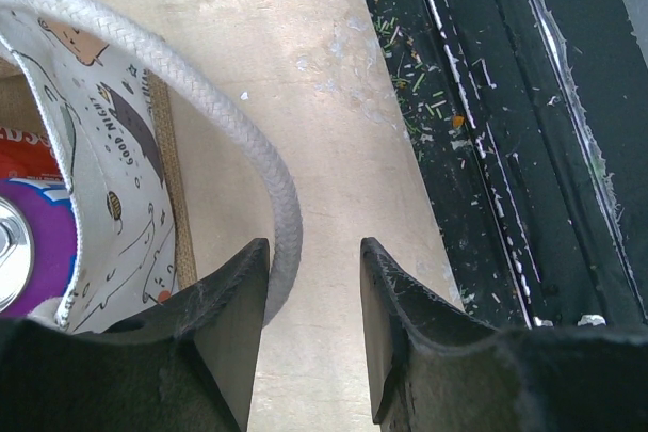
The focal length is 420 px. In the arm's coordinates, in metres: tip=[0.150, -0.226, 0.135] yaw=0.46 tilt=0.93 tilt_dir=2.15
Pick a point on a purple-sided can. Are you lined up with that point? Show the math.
Purple-sided can: at (32, 218)
Going straight down, the gripper lands at: (351, 234)
Offset right in the image ≈ -0.121 m
Offset up in the image ≈ 0.011 m
Image right, in the arm's axes = (cos(yaw), sin(yaw)) = (cos(0.46), sin(0.46)) = (0.896, 0.444)
Image up, in the arm's axes = (-sin(yaw), cos(yaw)) = (-0.444, 0.896)
Move = offset right · image right + offset up · image up = -0.121 · (0.896, 0.444) + 0.011 · (-0.444, 0.896) = (-0.113, -0.044) m
New position = tip + move = (0.150, -0.226) + (-0.113, -0.044) = (0.037, -0.270) m
Length of the move = √((-0.113)² + (-0.044)²) = 0.121 m
Lined up (within 0.02 m)? 0.121 ≥ 0.02, so no
